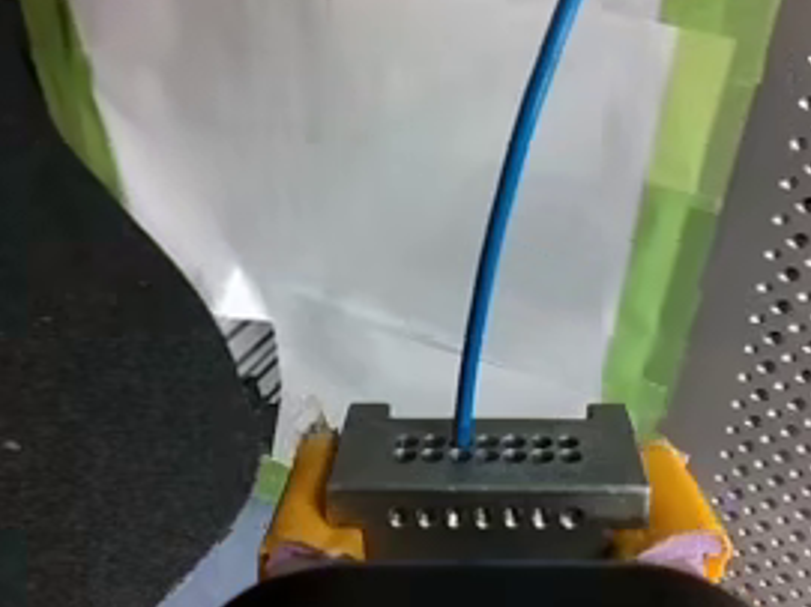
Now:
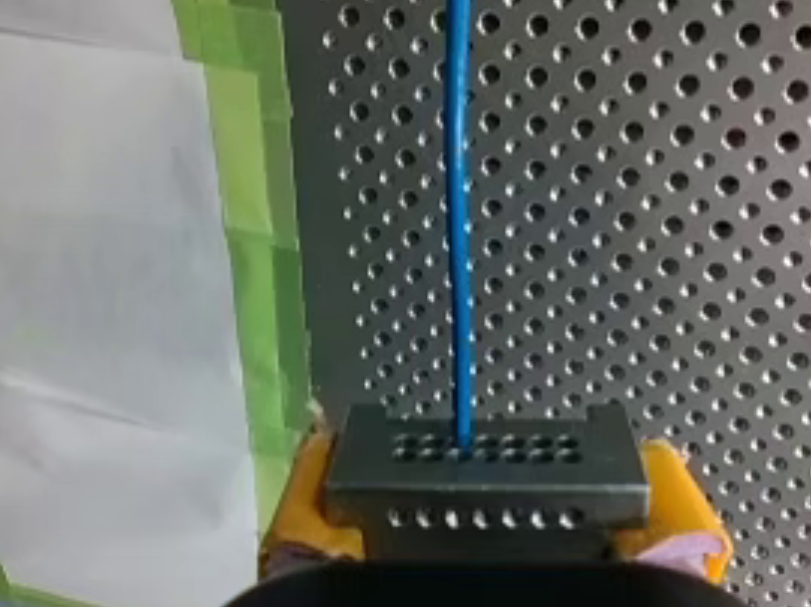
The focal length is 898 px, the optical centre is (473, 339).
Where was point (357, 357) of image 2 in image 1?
[746, 322]
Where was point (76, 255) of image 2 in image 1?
[467, 198]
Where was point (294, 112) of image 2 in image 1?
[763, 79]
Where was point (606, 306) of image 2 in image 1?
out of view
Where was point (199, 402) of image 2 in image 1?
[556, 346]
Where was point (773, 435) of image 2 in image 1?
out of view
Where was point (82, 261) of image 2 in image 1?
[472, 204]
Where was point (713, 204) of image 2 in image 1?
out of view
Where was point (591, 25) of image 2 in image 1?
out of view
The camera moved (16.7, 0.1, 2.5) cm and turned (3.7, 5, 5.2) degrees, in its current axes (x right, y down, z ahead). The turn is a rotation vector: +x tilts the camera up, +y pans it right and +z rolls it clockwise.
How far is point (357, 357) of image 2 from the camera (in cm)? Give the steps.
Match in image 1: (746, 322)
Lens distortion: small
With the camera's turn undone = (746, 322) rotated by (-3.7, -5, -5.2) degrees = (662, 359)
Disparity in x = 662 − 357 = 305 px
Pixels from centre = 662 − 473 = 189 px
Depth = (focal length × move right − pixels from centre × move ahead) / disparity = (898 × 16.7 − 189 × 2.5) / 305 = (14996.6 − 472.5) / 305 = 14524.1 / 305 = 47.6 cm
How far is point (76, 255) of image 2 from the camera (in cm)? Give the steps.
Match in image 1: (467, 198)
Lens distortion: small
With the camera's turn undone = (467, 198) rotated by (-3.7, -5, -5.2) degrees = (379, 261)
Disparity in x = 379 − 76 = 303 px
Pixels from centre = 379 − 473 = -94 px
Depth = (focal length × move right − pixels from centre × move ahead) / disparity = (898 × 16.7 − (-94) × 2.5) / 303 = (14996.6 − (-235)) / 303 = 15231.6 / 303 = 50.3 cm
